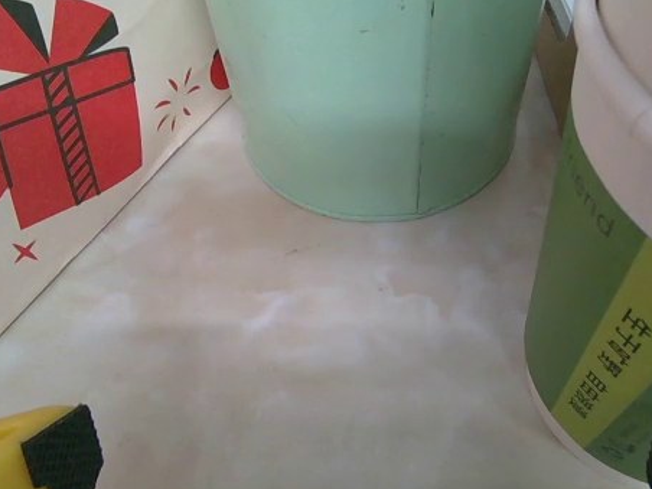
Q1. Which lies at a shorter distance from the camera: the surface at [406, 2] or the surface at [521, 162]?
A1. The surface at [406, 2], I think.

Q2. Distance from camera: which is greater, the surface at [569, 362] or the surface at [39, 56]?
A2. That would be the surface at [39, 56].

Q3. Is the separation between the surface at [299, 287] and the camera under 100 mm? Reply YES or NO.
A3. NO

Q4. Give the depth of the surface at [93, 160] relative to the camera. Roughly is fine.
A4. Depth: 183 mm.

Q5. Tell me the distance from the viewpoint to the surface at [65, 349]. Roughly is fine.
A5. The camera is 174 mm from the surface at [65, 349].

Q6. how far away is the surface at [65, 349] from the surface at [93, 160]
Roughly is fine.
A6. Close to 58 mm.

